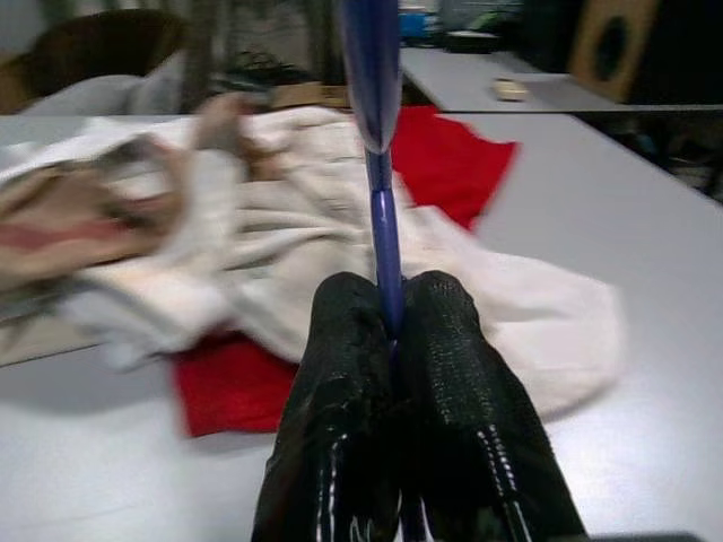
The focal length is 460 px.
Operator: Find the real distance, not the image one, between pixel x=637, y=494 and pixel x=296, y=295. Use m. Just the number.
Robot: 0.193
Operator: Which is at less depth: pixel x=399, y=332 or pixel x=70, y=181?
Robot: pixel x=399, y=332
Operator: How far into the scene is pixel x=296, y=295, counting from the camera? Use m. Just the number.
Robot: 0.240
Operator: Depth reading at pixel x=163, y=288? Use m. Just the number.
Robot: 0.242
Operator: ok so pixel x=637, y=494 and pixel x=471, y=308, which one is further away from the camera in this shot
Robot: pixel x=637, y=494
